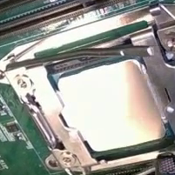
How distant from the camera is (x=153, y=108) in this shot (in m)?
0.148

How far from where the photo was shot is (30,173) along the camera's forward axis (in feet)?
0.656

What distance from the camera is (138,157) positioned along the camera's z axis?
0.554ft

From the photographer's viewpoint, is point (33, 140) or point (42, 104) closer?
point (42, 104)

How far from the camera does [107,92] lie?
15.0 cm

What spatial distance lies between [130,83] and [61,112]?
0.037 metres

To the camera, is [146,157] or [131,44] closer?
[131,44]

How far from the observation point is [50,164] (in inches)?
7.54

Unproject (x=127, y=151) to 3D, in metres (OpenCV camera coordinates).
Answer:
(0.020, 0.031, 0.167)

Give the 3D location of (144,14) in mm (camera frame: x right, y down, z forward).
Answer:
(23, -29, 132)

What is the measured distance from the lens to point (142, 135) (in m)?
0.157

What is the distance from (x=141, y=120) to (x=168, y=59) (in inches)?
1.24

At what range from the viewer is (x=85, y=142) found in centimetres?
16.9

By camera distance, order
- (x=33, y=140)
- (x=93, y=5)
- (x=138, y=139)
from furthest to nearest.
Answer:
(x=33, y=140) > (x=138, y=139) > (x=93, y=5)

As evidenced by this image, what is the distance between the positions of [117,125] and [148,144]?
1.8 centimetres

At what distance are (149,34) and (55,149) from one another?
7.9 centimetres

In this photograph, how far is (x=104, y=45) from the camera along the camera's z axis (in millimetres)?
142
